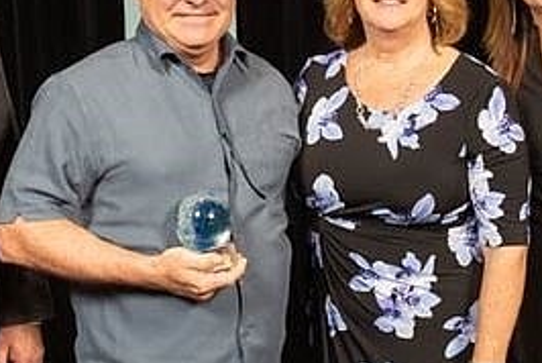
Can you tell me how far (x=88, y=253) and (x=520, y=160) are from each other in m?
0.63

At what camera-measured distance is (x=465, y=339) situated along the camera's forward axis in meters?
1.88

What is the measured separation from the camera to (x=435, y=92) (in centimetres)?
182

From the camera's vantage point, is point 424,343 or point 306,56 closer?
point 424,343

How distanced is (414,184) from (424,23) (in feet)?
0.80

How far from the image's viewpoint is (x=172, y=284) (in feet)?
5.43

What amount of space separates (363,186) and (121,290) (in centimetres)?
38

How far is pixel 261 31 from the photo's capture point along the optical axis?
3444mm

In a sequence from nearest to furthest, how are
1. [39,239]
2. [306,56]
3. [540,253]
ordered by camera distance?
[39,239]
[540,253]
[306,56]

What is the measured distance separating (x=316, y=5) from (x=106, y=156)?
1867mm

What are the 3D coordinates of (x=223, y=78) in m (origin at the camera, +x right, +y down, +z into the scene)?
(-0.07, -0.14, 1.78)

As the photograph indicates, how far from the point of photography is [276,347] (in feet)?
5.98

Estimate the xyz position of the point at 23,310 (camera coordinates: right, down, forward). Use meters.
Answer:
(-0.39, 0.21, 2.01)

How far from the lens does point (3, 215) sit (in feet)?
5.67

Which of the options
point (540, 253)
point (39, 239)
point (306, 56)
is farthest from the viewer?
point (306, 56)

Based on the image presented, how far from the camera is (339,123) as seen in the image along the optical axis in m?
1.85

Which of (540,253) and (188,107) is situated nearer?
(188,107)

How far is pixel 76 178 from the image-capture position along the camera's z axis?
1.70 m

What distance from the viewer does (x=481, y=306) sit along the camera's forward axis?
1.84 metres

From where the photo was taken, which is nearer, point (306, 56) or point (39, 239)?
point (39, 239)

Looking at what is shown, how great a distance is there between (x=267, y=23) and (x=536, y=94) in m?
1.51

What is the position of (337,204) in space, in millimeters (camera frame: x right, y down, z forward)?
(96, 34, 1849)

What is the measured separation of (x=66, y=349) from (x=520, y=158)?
2.04 m
